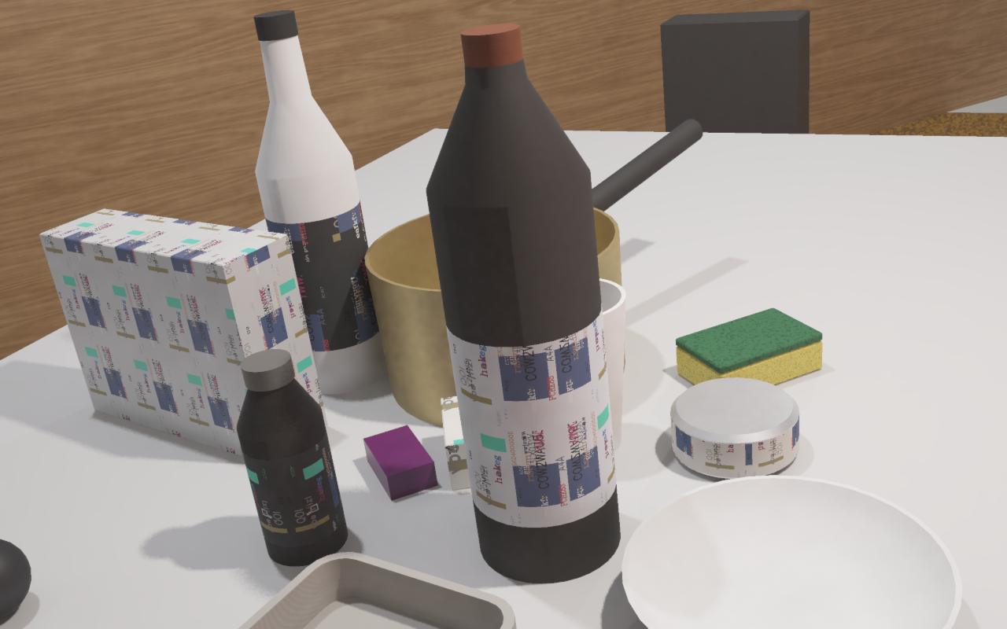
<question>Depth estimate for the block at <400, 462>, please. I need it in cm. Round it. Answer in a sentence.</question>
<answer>Relative to the camera, the block at <400, 462> sits at a depth of 71 centimeters.</answer>
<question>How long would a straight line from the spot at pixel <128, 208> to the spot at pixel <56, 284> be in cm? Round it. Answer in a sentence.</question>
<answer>Between the spot at pixel <128, 208> and the spot at pixel <56, 284>, the distance is 255 centimeters.</answer>
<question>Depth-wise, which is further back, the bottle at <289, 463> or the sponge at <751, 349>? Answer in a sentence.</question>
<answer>Between the bottle at <289, 463> and the sponge at <751, 349>, the object deeper in the scene is the sponge.</answer>
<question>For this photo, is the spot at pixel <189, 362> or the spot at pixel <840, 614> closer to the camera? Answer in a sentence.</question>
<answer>When the spot at pixel <189, 362> and the spot at pixel <840, 614> are compared by distance to the camera, the closer is the spot at pixel <840, 614>.</answer>
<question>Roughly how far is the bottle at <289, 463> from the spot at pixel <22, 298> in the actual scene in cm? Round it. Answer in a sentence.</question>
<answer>In the real scene, the bottle at <289, 463> and the spot at pixel <22, 298> are separated by 289 centimeters, point to point.</answer>
